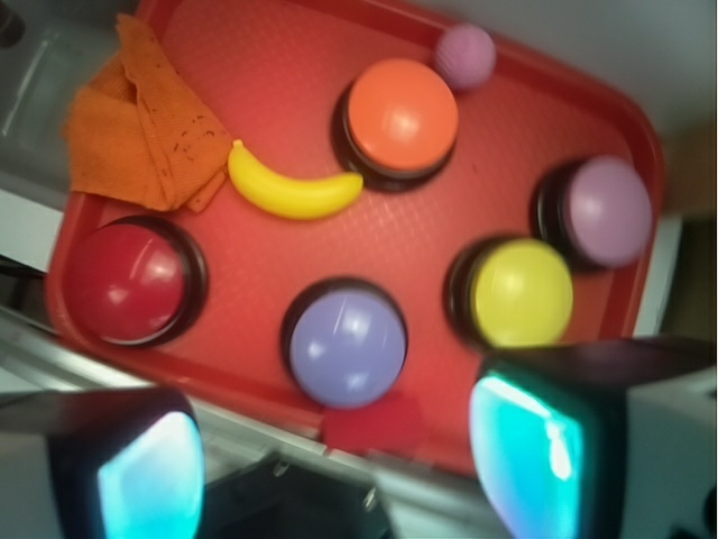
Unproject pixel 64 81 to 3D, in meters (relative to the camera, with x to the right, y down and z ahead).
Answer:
(-0.242, -0.169, 0.298)

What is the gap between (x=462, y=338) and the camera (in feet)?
0.870

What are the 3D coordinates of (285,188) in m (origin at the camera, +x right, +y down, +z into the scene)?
(-0.035, -0.054, 0.230)

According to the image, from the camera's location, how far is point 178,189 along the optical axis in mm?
220

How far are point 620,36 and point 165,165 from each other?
0.310 m

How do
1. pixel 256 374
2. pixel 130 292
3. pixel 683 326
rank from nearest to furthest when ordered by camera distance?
pixel 130 292 < pixel 256 374 < pixel 683 326

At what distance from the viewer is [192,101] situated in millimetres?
234

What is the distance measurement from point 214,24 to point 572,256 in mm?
306

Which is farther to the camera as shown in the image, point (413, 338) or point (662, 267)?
point (662, 267)

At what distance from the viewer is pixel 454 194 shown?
0.875 feet

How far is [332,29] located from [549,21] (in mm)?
151

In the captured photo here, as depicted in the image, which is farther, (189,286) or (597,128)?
(597,128)

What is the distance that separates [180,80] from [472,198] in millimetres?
218

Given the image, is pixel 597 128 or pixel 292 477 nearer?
pixel 292 477

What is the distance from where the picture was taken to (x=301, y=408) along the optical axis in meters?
0.246

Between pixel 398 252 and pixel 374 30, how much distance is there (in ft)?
0.537

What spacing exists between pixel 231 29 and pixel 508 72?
207 millimetres

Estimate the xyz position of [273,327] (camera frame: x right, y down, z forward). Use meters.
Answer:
(-0.046, 0.036, 0.251)

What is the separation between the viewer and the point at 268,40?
0.255 meters

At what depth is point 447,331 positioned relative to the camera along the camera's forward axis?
0.264m

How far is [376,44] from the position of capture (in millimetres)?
263

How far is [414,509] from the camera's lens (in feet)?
0.785

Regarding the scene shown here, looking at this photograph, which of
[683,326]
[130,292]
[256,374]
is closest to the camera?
[130,292]
